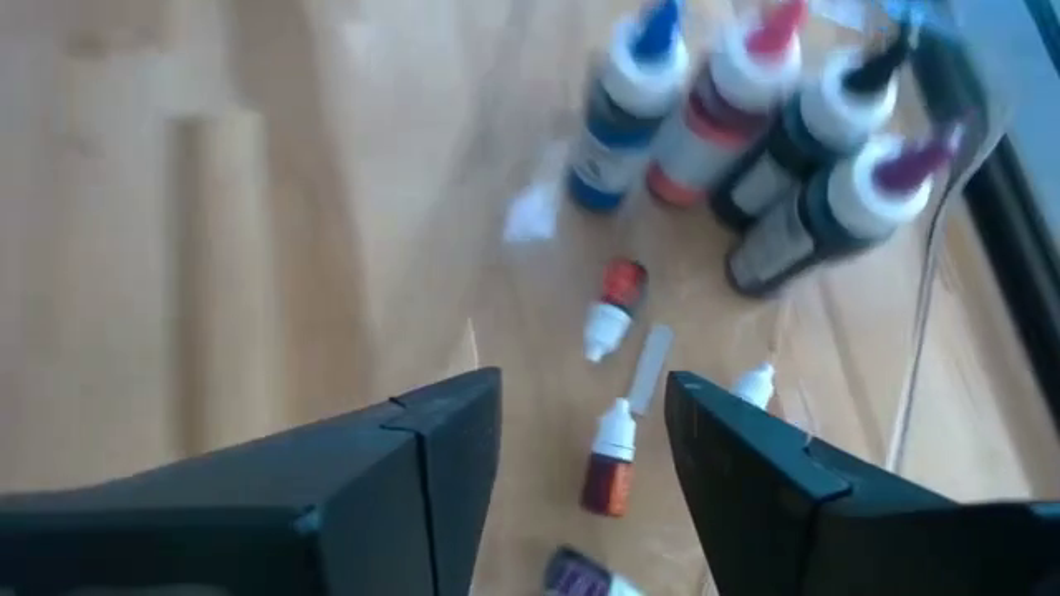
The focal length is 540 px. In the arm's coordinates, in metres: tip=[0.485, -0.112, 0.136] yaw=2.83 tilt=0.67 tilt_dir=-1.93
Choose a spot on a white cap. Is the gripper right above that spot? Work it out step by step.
White cap: pixel (616, 432)
Spot straight below the gripper: (551, 435)
Gap right in the image ~ 0.027 m
Gap up in the image ~ 0.001 m
Image right, in the arm's axes = (cos(yaw), sin(yaw)) = (cos(2.83), sin(2.83)) = (-0.952, 0.307)
Image up, in the arm's axes = (-sin(yaw), cos(yaw)) = (-0.307, -0.952)
Move = gap right * image right + gap up * image up = 0.027 * (-0.952, 0.307) + 0.001 * (-0.307, -0.952) = (-0.026, 0.007) m
Goal = tip + move = (0.485, -0.112) + (-0.026, 0.007) = (0.459, -0.105) m
Length of the move = sqrt((-0.026)**2 + 0.007**2) = 0.027 m
Lined up (within 0.02 m)? 0.027 >= 0.02, so no
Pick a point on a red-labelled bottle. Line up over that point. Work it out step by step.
Red-labelled bottle: pixel (608, 472)
Spot straight below the gripper: (551, 435)
Gap right in the image ~ 0.023 m
Gap up in the image ~ -0.016 m
Image right, in the arm's axes = (cos(yaw), sin(yaw)) = (cos(2.83), sin(2.83)) = (-0.952, 0.307)
Image up, in the arm's axes = (-sin(yaw), cos(yaw)) = (-0.307, -0.952)
Move = gap right * image right + gap up * image up = 0.023 * (-0.952, 0.307) + (-0.016) * (-0.307, -0.952) = (-0.017, 0.022) m
Goal = tip + move = (0.485, -0.112) + (-0.017, 0.022) = (0.468, -0.090) m
Length of the move = sqrt((-0.017)**2 + 0.022**2) = 0.028 m
Lined up before moving (within 0.02 m)? 0.028 >= 0.02, so no
